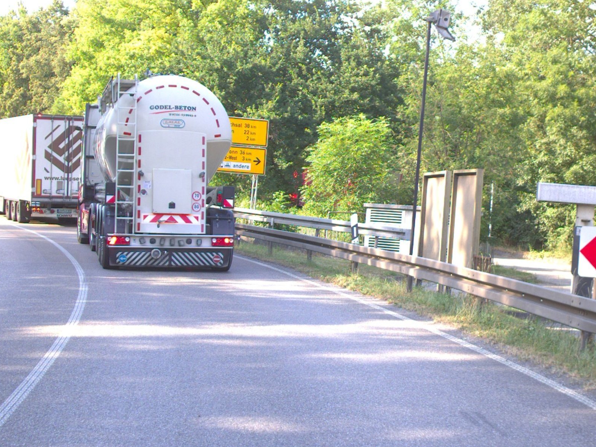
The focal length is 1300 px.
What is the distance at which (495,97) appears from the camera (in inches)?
1592

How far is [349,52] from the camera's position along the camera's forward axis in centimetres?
5616

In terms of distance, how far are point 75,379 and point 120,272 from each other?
13230 mm

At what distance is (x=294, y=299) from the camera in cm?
1878

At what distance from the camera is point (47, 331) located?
543 inches

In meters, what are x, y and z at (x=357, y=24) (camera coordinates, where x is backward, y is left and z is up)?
(-58.22, -2.67, 8.89)

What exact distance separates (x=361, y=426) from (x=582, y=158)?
48.1 m

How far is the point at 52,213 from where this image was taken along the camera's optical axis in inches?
1836

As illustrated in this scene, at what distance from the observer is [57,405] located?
920 cm

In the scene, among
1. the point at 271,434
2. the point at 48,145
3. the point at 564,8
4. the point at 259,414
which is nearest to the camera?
the point at 271,434

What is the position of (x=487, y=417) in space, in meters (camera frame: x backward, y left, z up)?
(-9.03, -1.32, -1.35)

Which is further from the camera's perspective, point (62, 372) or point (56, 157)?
point (56, 157)

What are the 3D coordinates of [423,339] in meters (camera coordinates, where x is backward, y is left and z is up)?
(-14.04, -1.36, -1.24)

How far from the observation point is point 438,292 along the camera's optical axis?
68.0ft

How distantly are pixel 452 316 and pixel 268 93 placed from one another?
38192mm

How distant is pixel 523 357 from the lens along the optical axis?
487 inches

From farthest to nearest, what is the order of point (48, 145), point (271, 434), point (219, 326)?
point (48, 145) > point (219, 326) > point (271, 434)

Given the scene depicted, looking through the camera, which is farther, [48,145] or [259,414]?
[48,145]

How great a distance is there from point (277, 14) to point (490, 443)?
53.0 metres

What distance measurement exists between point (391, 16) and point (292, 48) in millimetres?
5373

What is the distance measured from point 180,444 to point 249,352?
4.43 metres

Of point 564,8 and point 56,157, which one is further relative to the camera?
point 564,8

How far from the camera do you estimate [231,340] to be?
13365 millimetres
